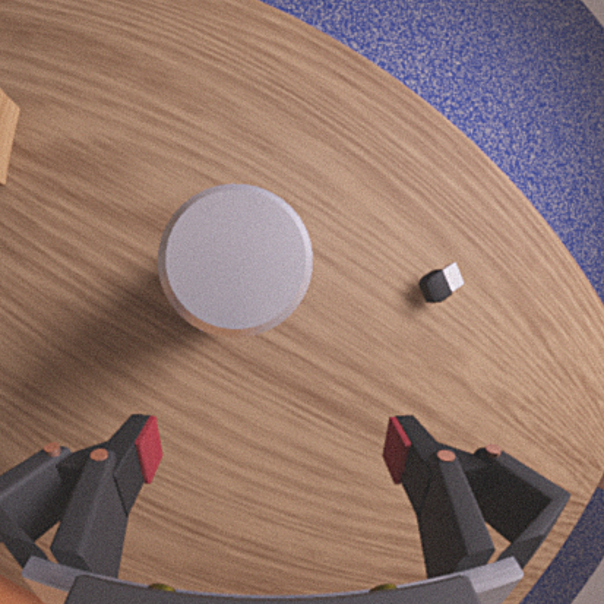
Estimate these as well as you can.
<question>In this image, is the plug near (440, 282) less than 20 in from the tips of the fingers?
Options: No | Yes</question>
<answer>Yes</answer>
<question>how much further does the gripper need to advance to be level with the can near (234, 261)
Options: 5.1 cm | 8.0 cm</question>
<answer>5.1 cm</answer>
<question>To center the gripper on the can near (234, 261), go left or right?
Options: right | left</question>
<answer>left</answer>
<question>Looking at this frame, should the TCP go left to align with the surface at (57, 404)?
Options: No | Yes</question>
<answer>Yes</answer>
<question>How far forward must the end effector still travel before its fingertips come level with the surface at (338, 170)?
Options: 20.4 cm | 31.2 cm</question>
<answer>20.4 cm</answer>
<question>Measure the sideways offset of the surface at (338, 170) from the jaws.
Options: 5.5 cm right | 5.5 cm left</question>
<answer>5.5 cm right</answer>
